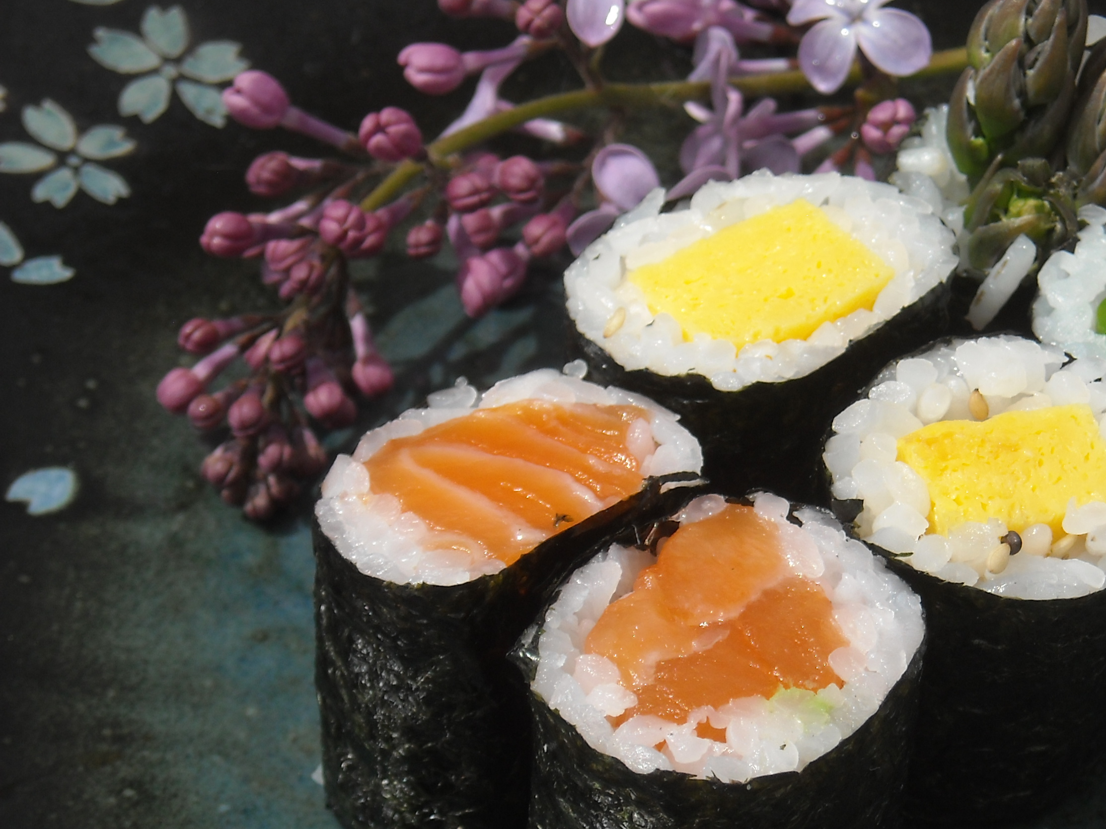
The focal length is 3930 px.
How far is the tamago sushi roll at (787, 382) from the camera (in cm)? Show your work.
Edges: (569, 317), (949, 317)
Actual size ≈ 3.5 cm
Size in pixels = 949 - 569 = 380 px
Distance from the camera = focal length × actual size / size in pixels = 3930 × 3.5 / 380 = 36.2 cm
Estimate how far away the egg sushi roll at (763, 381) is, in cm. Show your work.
Edges: (568, 315), (948, 315)
Actual size ≈ 3.5 cm
Size in pixels = 948 - 568 = 380 px
Distance from the camera = focal length × actual size / size in pixels = 3930 × 3.5 / 380 = 36.2 cm
